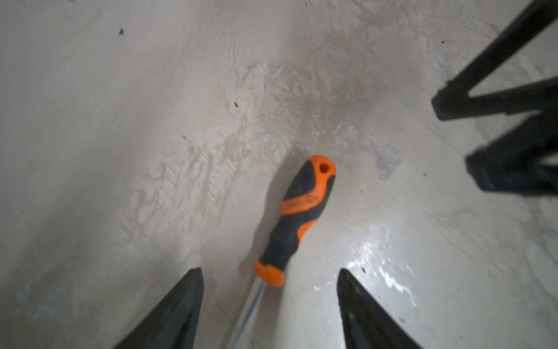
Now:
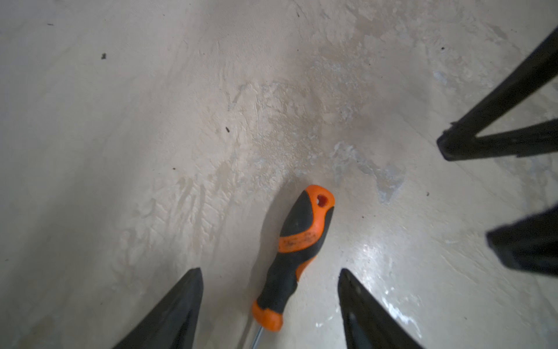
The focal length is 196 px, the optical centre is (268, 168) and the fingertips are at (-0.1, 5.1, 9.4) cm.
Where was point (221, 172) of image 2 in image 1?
[228, 143]
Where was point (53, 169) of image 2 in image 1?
[70, 132]
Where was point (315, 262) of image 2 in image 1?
[316, 228]
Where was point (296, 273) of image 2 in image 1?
[298, 234]
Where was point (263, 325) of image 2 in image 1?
[266, 280]
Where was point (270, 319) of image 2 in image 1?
[272, 275]
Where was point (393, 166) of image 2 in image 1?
[392, 146]
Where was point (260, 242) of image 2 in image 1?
[264, 209]
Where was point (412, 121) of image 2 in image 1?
[411, 106]
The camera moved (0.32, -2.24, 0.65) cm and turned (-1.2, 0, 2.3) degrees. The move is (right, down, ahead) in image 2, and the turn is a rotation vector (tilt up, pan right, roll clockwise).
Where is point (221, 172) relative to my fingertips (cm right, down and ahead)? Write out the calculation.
Match in image 1: (228, 143)
Lens distortion: small
Corrected for the turn = (228, 143) rotated by (1.2, 0, -2.3) degrees = (227, 140)
Parallax in y = 140 - 172 = -32 px
Pixels from centre = 140 - 168 = -28 px
Depth = (focal length × move down - pixels from centre × move ahead) / parallax = (196 × (-2.24) - (-28) × 0.65) / (-32) = (-439.04 - (-18.2)) / (-32) = -420.84 / (-32) = 13.2 cm
Right of the camera = (x - centre x) × depth / focal length = (221 - 268) × 13.2 / 196 = -3.2 cm
Down from the camera = (y - centre y) × depth / focal length = (172 - 168) × 13.2 / 196 = 0.3 cm
Offset = (right, down, depth) - fingertips = (-3.2, 0.3, 13.2) - (-0.1, 5.1, 9.4) = (-3.1, -4.8, 3.8) cm
Between the fingers? no
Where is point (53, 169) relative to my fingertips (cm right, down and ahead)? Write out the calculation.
Match in image 1: (70, 132)
Lens distortion: small
Corrected for the turn = (70, 132) rotated by (1.2, 0, -2.3) degrees = (68, 136)
Parallax in y = 136 - 169 = -33 px
Pixels from centre = 136 - 168 = -32 px
Depth = (focal length × move down - pixels from centre × move ahead) / parallax = (196 × (-2.24) - (-32) × 0.65) / (-33) = (-439.04 - (-20.8)) / (-33) = -418.24 / (-33) = 12.7 cm
Right of the camera = (x - centre x) × depth / focal length = (53 - 268) × 12.7 / 196 = -13.9 cm
Down from the camera = (y - centre y) × depth / focal length = (169 - 168) × 12.7 / 196 = 0.1 cm
Offset = (right, down, depth) - fingertips = (-13.9, 0.1, 12.7) - (-0.1, 5.1, 9.4) = (-13.8, -5.0, 3.3) cm
Between the fingers? no
